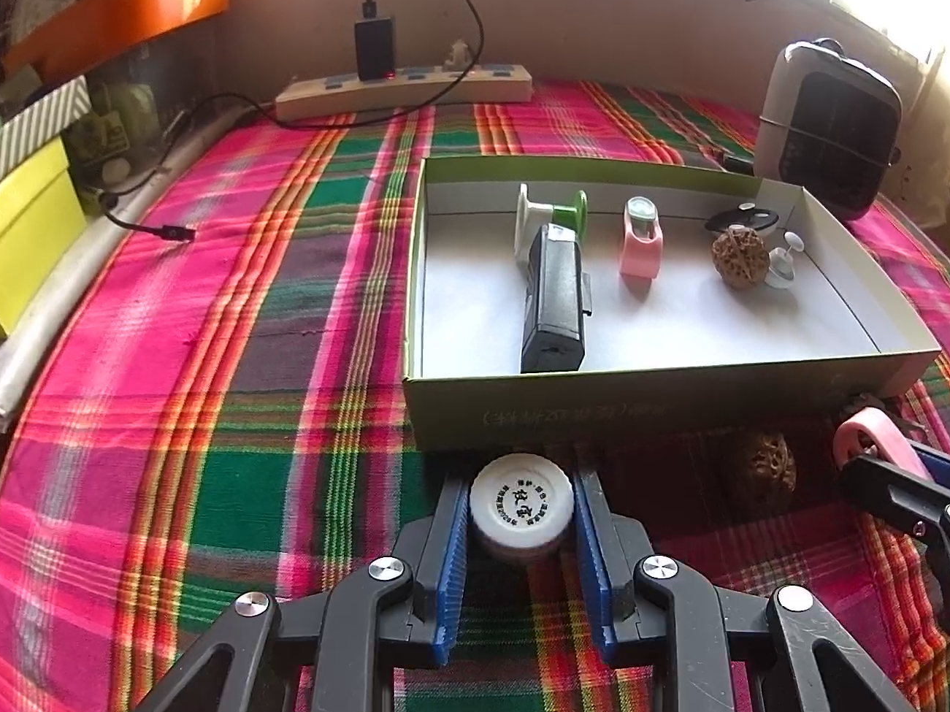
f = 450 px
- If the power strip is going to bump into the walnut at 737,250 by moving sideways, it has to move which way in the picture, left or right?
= right
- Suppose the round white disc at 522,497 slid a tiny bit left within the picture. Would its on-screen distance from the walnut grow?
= yes
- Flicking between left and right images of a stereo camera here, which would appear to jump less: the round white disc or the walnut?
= the walnut
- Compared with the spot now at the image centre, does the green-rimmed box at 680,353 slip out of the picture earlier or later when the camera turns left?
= earlier
